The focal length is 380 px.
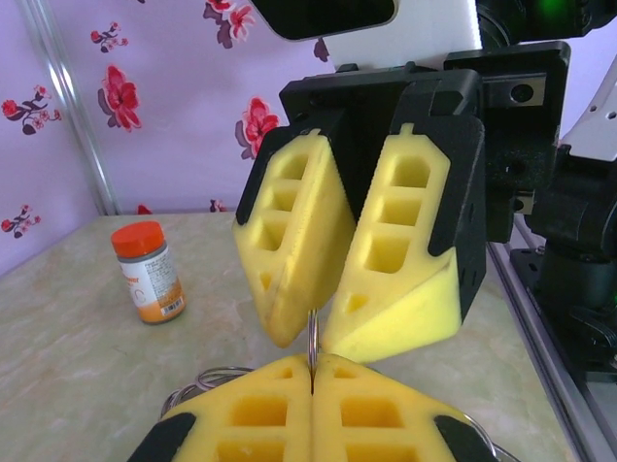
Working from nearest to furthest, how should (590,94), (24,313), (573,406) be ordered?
(573,406), (24,313), (590,94)

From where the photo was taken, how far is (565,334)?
340mm

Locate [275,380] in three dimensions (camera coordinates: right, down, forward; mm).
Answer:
(-7, 30, 76)

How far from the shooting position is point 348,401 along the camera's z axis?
0.071 m

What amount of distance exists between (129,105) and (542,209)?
0.705 m

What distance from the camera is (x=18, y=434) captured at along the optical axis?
1.049ft

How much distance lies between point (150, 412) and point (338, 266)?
278mm

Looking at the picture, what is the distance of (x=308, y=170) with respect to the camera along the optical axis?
0.119 meters

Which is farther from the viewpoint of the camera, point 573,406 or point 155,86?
point 155,86

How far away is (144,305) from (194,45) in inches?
18.28

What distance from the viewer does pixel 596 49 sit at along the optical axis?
0.531 m

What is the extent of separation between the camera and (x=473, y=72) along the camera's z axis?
0.362 ft

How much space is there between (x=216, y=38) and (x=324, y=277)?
0.637 metres

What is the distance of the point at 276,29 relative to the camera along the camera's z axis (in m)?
0.117

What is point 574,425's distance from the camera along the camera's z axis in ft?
0.907

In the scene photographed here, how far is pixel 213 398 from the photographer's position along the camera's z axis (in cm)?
7.0

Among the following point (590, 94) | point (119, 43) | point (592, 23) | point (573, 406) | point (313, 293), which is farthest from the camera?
point (119, 43)

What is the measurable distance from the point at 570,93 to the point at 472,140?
2.004 feet

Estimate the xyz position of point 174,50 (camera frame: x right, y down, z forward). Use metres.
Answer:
(-0.234, -0.315, 0.662)

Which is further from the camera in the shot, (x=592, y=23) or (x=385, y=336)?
(x=592, y=23)

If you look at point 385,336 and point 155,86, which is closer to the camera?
point 385,336

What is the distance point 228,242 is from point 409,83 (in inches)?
20.32

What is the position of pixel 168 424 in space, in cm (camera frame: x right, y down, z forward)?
(-2.3, 3.2, 6.2)
